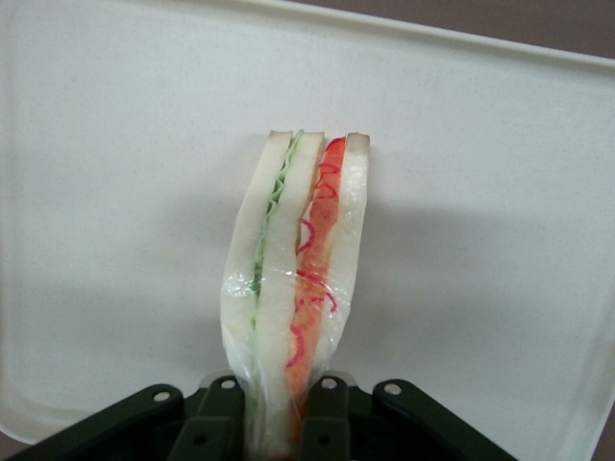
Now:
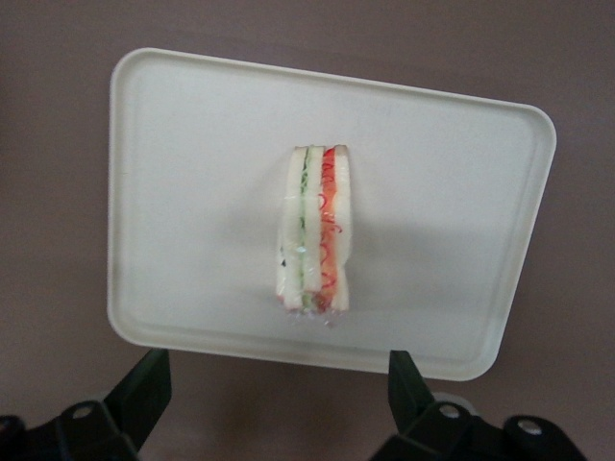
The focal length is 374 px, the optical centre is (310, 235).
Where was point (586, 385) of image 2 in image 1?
out of view
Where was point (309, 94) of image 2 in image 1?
[303, 48]
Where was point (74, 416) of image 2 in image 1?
on the gripper
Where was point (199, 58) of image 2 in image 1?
out of view
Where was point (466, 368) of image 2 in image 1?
out of view
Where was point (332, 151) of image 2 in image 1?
[341, 144]
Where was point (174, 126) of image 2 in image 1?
[77, 100]
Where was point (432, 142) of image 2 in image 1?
[506, 132]
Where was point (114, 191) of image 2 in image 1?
out of view
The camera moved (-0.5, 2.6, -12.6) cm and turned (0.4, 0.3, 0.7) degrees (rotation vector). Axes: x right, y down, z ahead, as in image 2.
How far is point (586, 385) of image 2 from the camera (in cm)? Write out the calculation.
Match in image 1: out of view, so can't triangulate
Estimated depth: about 37.9 cm
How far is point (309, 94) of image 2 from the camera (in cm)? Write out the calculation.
Match in image 1: (303, 48)
Lens distortion: small
With the camera's turn undone = (303, 48) rotated by (-0.4, -0.3, -0.7) degrees = (299, 51)
Disparity in y = 51 - 94 = -43 px
Pixels from centre = 51 - 235 = -184 px
Depth = (focal length * move down - pixels from centre * move ahead) / disparity = (374 * 2.6 - (-184) * (-12.6)) / (-43) = (972.4 - 2318.4) / (-43) = -1346 / (-43) = 31.3 cm
